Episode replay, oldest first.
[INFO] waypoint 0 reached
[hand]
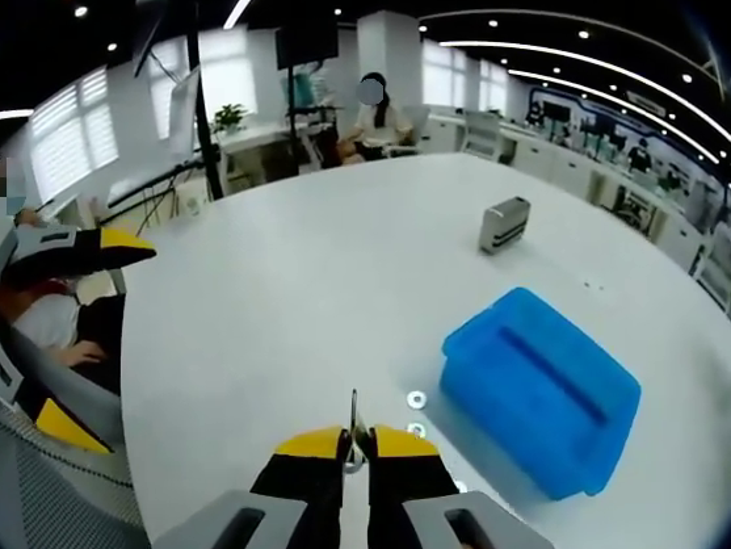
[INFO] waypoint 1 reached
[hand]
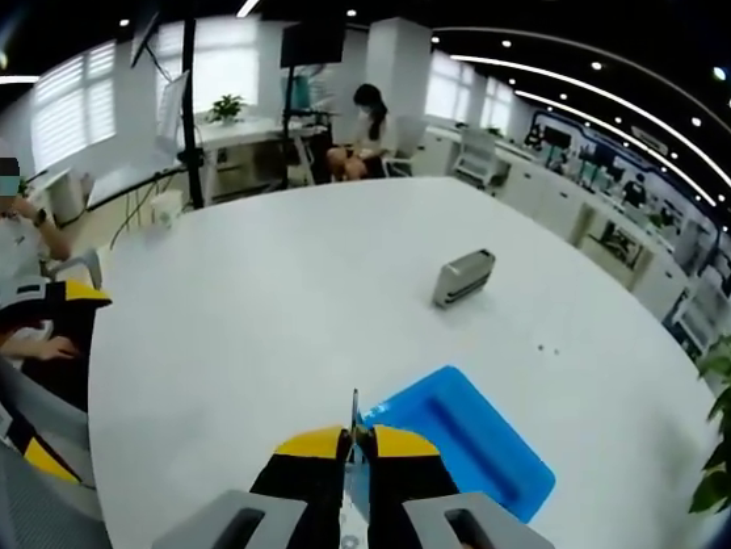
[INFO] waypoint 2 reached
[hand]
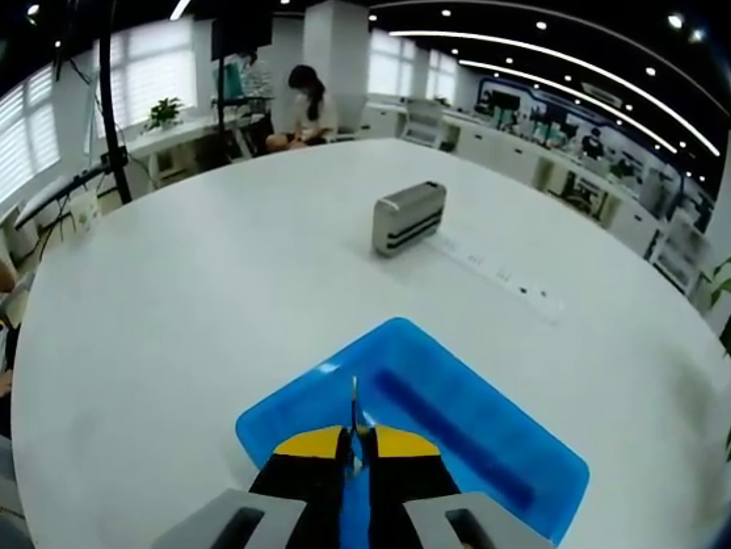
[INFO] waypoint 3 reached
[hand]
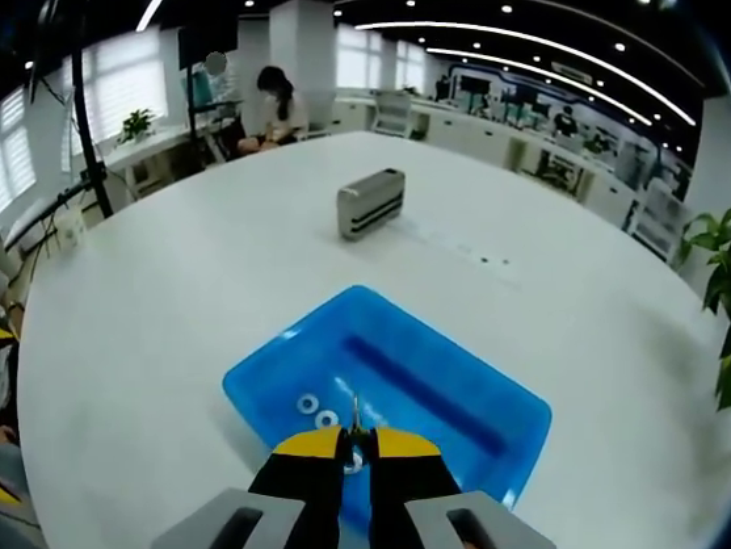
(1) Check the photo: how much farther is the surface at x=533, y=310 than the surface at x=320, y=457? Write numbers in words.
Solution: Nineteen centimetres.
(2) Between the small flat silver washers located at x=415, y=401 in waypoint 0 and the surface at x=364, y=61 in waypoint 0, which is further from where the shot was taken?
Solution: The surface at x=364, y=61 in waypoint 0.
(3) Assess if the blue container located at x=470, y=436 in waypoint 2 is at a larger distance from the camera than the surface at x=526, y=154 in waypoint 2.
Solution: No.
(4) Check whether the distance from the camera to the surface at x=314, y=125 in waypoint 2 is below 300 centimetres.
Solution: Yes.
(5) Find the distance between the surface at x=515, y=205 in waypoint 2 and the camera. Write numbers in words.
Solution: Fifty-three centimetres.
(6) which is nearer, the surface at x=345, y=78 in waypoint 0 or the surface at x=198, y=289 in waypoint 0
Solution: The surface at x=198, y=289 in waypoint 0.
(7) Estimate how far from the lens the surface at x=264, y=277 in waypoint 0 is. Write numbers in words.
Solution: Thirty-three centimetres.
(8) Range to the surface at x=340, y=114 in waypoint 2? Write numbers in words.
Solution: One hundred eighty-seven centimetres.
